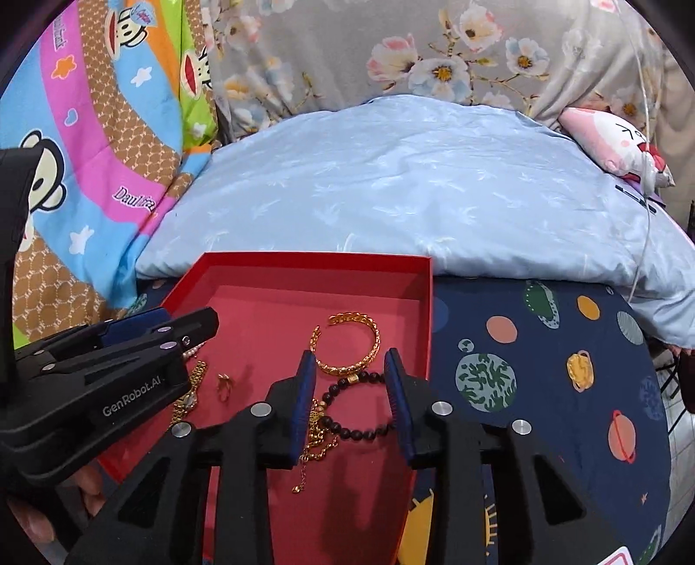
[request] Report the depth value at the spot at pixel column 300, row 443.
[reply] 70 mm.
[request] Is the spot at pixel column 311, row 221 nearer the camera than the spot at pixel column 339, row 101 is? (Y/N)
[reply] Y.
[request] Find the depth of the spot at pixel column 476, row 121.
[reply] 623 mm.
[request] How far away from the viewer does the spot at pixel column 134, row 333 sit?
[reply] 127 mm.
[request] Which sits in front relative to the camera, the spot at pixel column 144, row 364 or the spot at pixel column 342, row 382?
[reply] The spot at pixel column 144, row 364.
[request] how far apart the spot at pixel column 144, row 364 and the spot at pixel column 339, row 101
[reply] 1020 mm.
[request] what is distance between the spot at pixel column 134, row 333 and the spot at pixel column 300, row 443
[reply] 133 mm.
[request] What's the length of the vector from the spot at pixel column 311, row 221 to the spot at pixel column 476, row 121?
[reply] 685 mm.
